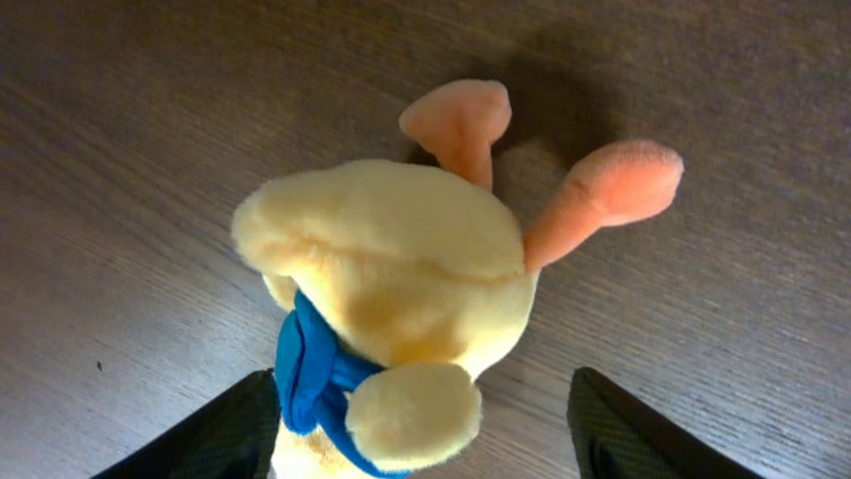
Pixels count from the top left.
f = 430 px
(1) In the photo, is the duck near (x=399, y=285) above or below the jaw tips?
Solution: In the photo, the duck near (x=399, y=285) is above the jaw tips.
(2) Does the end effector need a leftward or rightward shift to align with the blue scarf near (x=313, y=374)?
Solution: Looks like left.
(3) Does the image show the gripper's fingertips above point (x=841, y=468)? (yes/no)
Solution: Yes.
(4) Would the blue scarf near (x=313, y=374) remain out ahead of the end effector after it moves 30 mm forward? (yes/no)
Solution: No
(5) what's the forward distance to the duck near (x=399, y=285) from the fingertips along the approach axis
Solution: Roughly 14 mm ahead of the tips.
